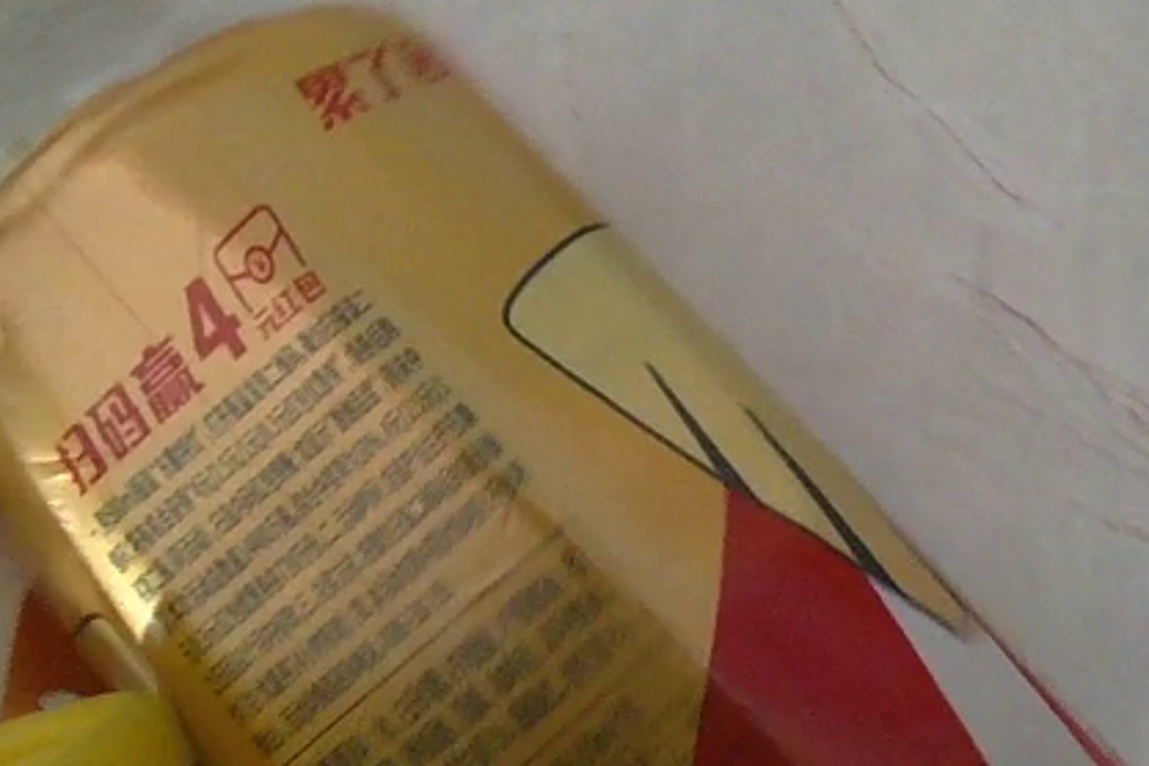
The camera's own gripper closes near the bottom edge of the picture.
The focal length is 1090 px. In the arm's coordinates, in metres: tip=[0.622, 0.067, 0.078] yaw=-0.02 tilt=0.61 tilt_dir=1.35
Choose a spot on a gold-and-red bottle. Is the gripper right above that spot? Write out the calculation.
Gold-and-red bottle: pixel (453, 585)
Spot straight below the gripper: (701, 748)
Offset right in the picture ≈ -0.020 m
Offset up in the picture ≈ 0.015 m
Picture right, in the arm's axes = (cos(yaw), sin(yaw)) = (cos(-0.02), sin(-0.02)) = (1.000, -0.020)
Picture up, in the arm's axes = (-sin(yaw), cos(yaw)) = (0.020, 1.000)
Move = offset right * picture right + offset up * picture up = -0.020 * (1.000, -0.020) + 0.015 * (0.020, 1.000) = (-0.020, 0.015) m
New position = tip + move = (0.622, 0.067) + (-0.020, 0.015) = (0.602, 0.082) m
Distance to move = sqrt((-0.020)^2 + 0.015^2) = 0.025 m
Lined up (within 0.02 m)? 0.025 >= 0.02, so no
